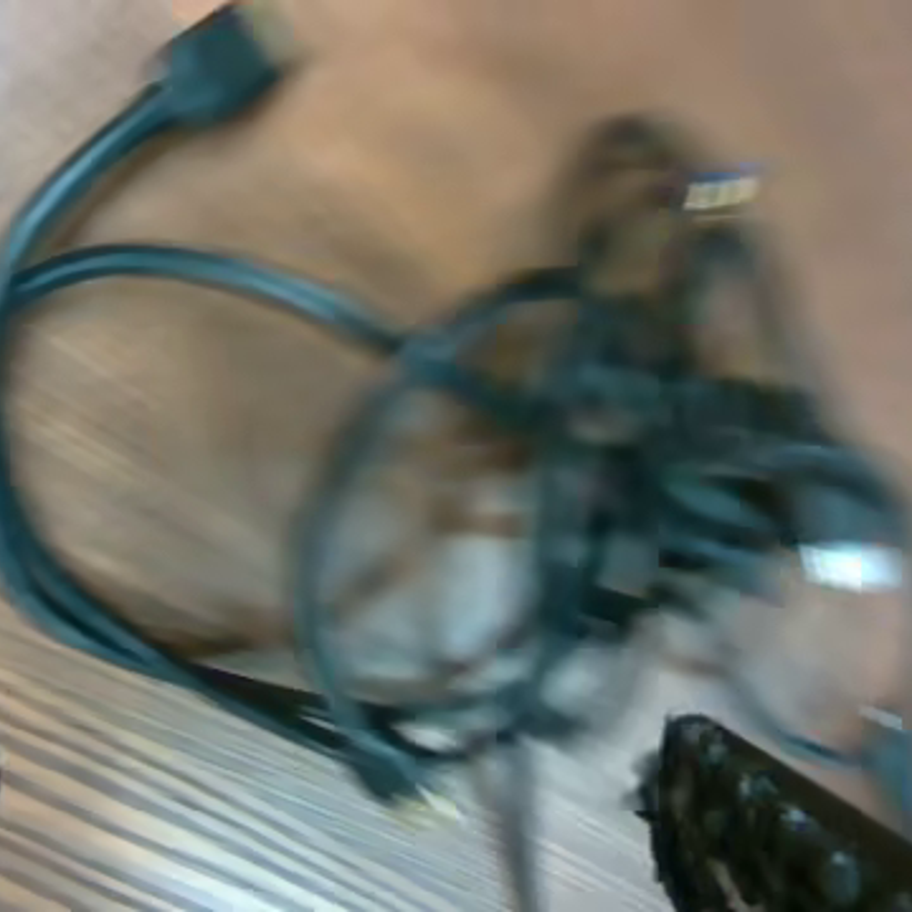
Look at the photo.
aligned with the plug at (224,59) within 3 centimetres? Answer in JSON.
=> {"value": false}
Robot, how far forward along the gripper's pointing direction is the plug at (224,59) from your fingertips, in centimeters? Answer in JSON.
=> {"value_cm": 9.7}
